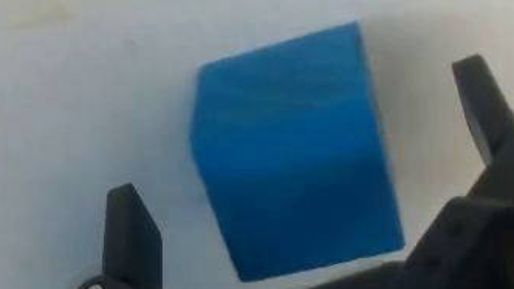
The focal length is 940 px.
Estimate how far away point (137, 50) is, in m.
0.29
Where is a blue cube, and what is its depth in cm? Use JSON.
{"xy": [296, 149], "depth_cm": 24.3}
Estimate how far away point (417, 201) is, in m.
0.31
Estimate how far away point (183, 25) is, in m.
0.28
